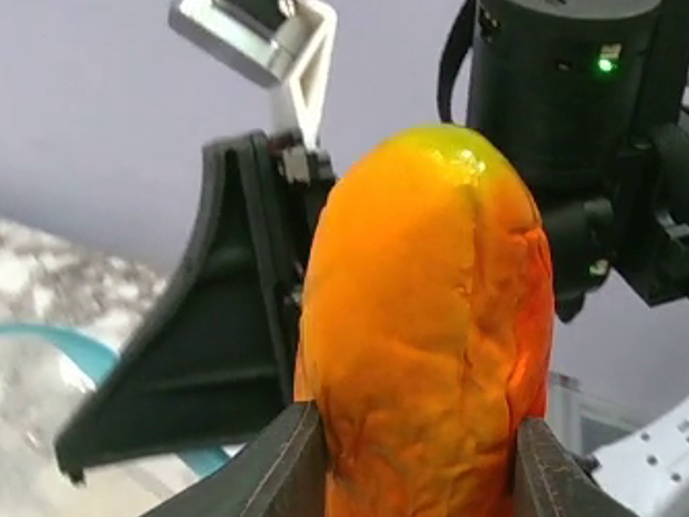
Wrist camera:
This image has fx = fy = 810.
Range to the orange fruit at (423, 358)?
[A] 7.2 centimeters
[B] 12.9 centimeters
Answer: [B] 12.9 centimeters
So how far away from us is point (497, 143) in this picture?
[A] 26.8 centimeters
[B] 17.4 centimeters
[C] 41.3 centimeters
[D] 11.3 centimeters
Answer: [A] 26.8 centimeters
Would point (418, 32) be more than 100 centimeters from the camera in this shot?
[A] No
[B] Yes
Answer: [A] No
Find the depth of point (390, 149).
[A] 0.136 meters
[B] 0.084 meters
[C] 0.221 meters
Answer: [A] 0.136 meters
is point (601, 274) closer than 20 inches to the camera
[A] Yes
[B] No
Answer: [A] Yes
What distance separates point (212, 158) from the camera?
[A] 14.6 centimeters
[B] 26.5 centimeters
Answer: [B] 26.5 centimeters
